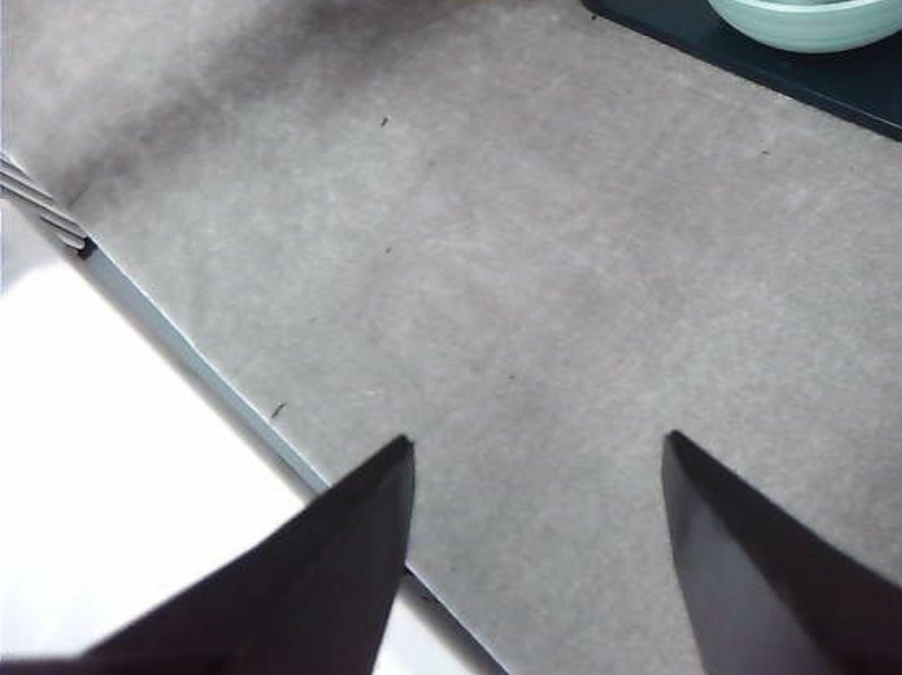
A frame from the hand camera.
- finger alignment to the bowl at 848,7: Right: 4.4 in and up: 2.7 in
- forward gap from the fingertips along the approach axis to the bowl at 848,7: 7.0 in
